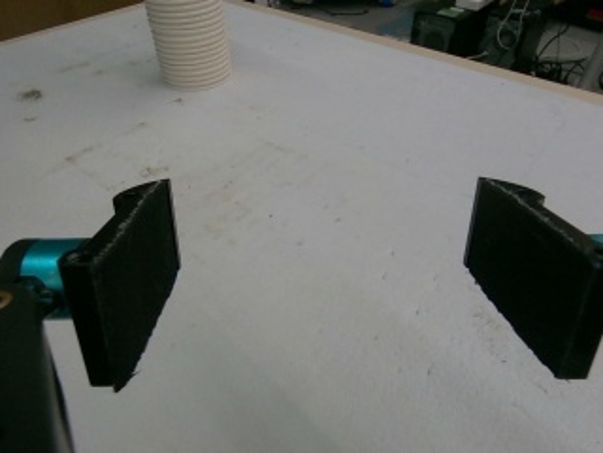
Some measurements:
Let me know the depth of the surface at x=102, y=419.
176 millimeters

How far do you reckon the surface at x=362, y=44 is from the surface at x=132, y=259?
477 millimeters

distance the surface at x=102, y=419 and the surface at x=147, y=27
533 millimeters

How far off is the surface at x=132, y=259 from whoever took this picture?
84 millimeters

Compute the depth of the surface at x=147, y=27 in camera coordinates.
552 millimeters

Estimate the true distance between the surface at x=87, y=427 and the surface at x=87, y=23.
584 millimeters

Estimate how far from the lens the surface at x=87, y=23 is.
569 millimeters

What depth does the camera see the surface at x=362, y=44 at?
490 millimeters

